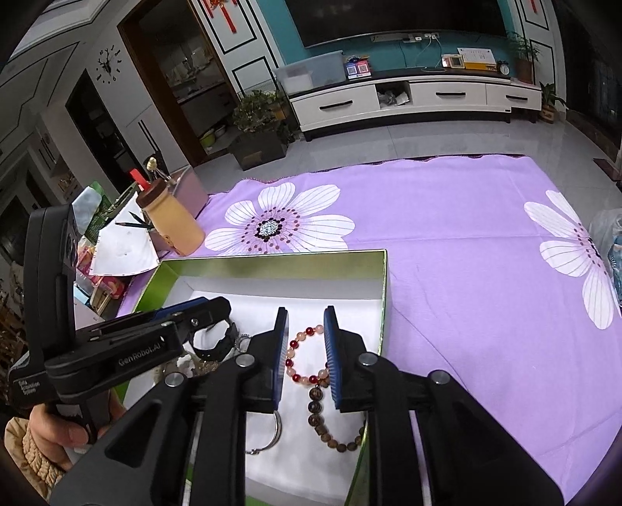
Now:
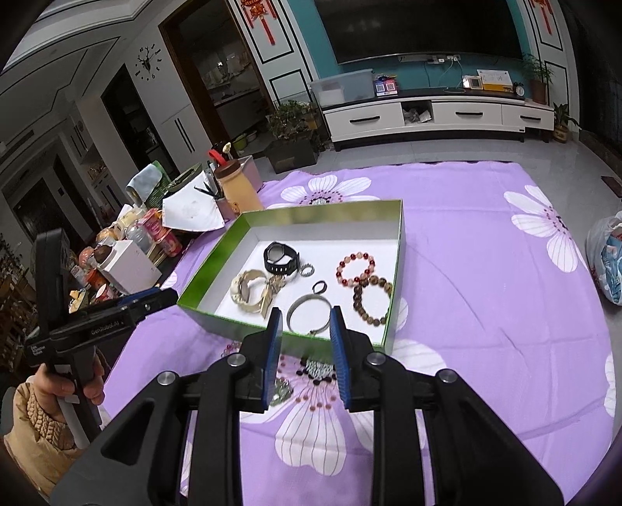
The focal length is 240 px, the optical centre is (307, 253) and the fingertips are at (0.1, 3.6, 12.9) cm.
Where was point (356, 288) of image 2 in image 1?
[313, 393]
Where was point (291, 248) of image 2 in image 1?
[230, 306]
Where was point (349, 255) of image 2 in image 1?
[304, 329]
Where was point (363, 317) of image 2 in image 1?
[323, 439]
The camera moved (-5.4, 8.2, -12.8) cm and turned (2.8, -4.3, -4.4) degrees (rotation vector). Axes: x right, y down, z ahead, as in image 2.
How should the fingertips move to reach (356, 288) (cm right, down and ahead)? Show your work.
Same point in image 1: (313, 393)
Lens distortion: too large to triangulate
Depth by eye ~ 30.0 cm
Right of the camera = (x - centre x) * depth / focal length = (356 - 307) * 30.0 / 240 = 6.1 cm
Down from the camera = (y - centre y) * depth / focal length = (288 - 253) * 30.0 / 240 = 4.4 cm
Offset = (right, down, depth) - fingertips = (6.1, 4.4, 30.0) - (0.1, 3.6, 12.9) = (6.0, 0.8, 17.1) cm
Is that point where the fingertips would close? no
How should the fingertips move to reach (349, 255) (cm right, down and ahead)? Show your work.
Same point in image 1: (304, 329)
Lens distortion: small
Corrected for the turn = (304, 329) rotated by (-2.8, 4.3, 4.4) degrees = (316, 342)
Disparity in y = 342 - 255 = 87 px
Pixels from centre = 342 - 253 = 89 px
Depth = (focal length * move down - pixels from centre * move ahead) / disparity = (240 * 8.2 - 89 * (-12.8)) / 87 = (1968 - (-1139.2)) / 87 = 3107.2 / 87 = 35.7 cm
Right of the camera = (x - centre x) * depth / focal length = (349 - 307) * 35.7 / 240 = 6.2 cm
Down from the camera = (y - centre y) * depth / focal length = (255 - 253) * 35.7 / 240 = 0.3 cm
Offset = (right, down, depth) - fingertips = (6.2, 0.3, 35.7) - (0.1, 3.6, 12.9) = (6.1, -3.3, 22.8) cm
Is that point where the fingertips would close? no
